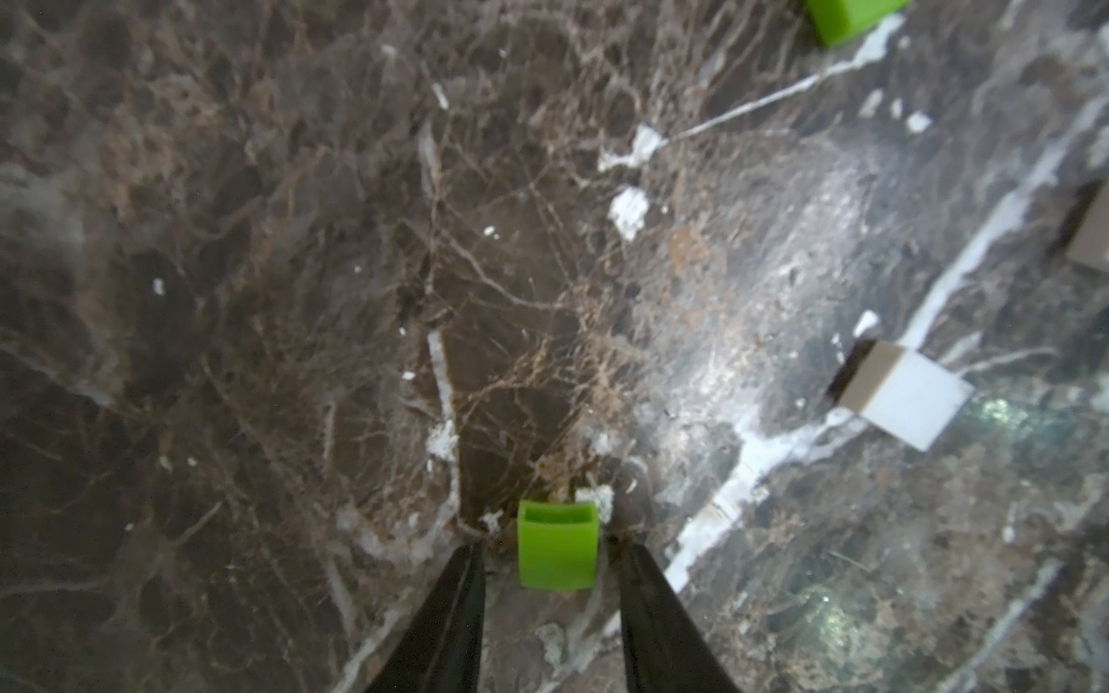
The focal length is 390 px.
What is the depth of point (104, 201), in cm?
8.3
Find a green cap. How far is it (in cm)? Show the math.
Pixel: (560, 530)
Opposite edges: (518, 544), (597, 548)
Size in the image = √((597 − 518)² + (548 − 544)²) = 79 px
Actual size ≈ 1.8 cm
Distance = focal length × actual size / size in the image = 390 × 1.8 / 79 = 8.9 cm
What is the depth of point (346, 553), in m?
0.098
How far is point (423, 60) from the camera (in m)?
0.078
